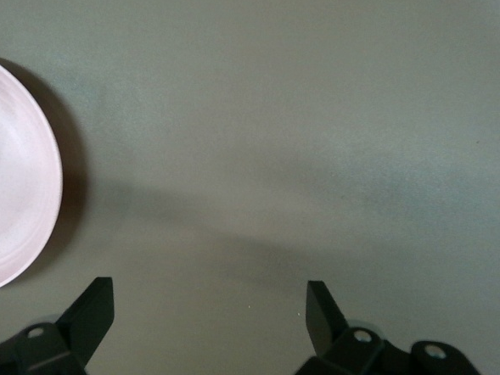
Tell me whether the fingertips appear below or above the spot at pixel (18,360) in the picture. The fingertips appear above the spot at pixel (18,360) in the picture.
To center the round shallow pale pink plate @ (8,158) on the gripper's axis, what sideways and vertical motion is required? Approximately 16.9cm left and 6.7cm up.
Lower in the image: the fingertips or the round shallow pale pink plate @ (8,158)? The fingertips are lower in the image.
